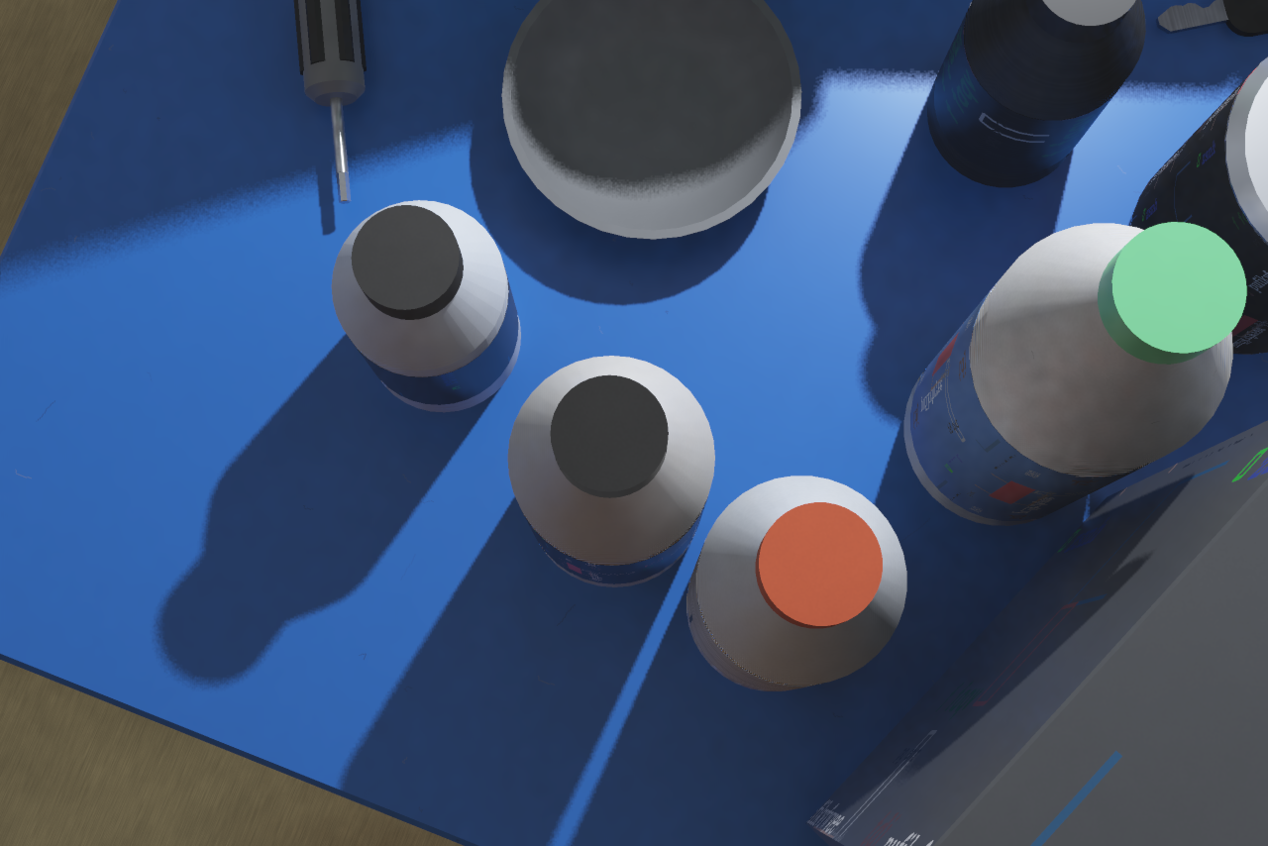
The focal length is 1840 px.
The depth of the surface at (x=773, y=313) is 24.2 in.
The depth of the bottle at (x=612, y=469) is 18.3 in.
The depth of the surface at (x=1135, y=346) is 16.2 in.
